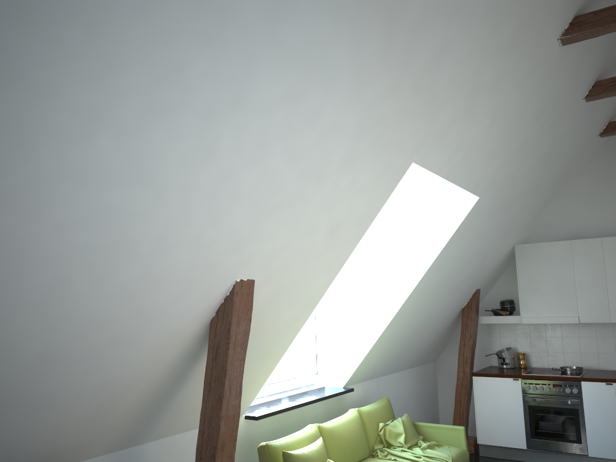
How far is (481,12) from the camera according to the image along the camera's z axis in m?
2.84

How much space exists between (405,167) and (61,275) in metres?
2.08

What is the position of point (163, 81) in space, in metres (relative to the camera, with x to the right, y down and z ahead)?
(-0.48, -0.50, 1.78)

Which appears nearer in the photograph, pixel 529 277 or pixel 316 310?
pixel 316 310

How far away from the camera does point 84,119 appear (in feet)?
5.48

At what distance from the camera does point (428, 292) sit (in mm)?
5085

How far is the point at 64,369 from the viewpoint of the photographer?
2284 mm

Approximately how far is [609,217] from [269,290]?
4820 mm

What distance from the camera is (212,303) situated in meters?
2.74

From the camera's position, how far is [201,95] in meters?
1.92

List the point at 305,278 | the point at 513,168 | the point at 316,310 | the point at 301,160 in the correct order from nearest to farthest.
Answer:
1. the point at 301,160
2. the point at 305,278
3. the point at 513,168
4. the point at 316,310

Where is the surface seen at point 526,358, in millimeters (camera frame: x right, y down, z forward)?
(2647, 1540, 6459)

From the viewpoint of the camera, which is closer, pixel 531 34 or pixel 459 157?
pixel 531 34

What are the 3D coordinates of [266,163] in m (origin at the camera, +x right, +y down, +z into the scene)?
(-0.18, -0.30, 2.38)

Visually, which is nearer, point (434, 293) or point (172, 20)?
point (172, 20)

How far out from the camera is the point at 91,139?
1724 mm

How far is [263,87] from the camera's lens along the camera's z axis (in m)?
2.10

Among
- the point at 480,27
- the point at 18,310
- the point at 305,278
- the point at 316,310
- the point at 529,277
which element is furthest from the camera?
the point at 529,277

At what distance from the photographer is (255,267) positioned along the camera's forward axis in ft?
9.26

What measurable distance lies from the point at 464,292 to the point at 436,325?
0.49 metres

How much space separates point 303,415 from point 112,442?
1.93 m

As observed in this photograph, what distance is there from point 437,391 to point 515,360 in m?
1.10

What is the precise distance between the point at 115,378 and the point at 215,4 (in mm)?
1780
